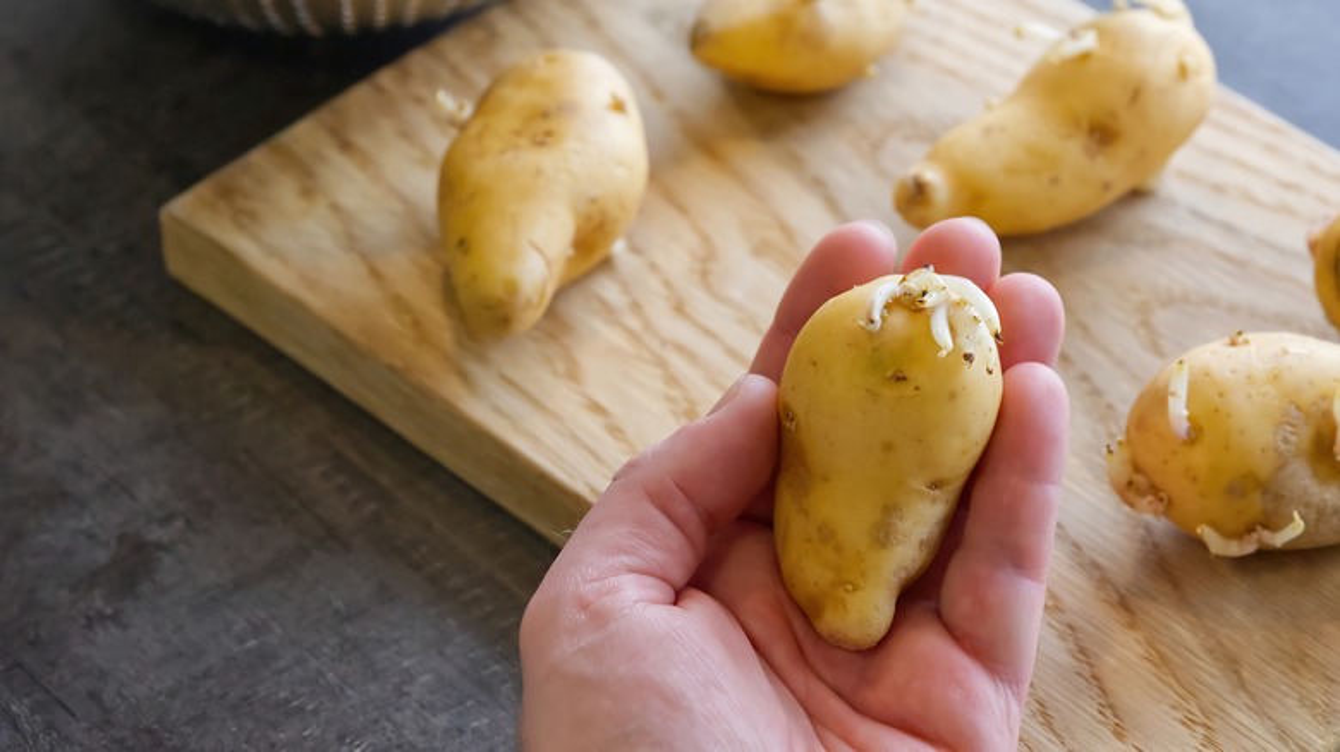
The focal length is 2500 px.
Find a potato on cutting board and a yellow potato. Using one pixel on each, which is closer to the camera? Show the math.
Potato on cutting board: pixel (538, 184), depth ≈ 60.5 cm
Yellow potato: pixel (878, 442), depth ≈ 49.8 cm
Depths: 49.8 < 60.5
Closer: yellow potato
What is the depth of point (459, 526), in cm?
59.7
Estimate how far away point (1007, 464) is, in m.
0.509
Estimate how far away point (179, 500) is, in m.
0.597
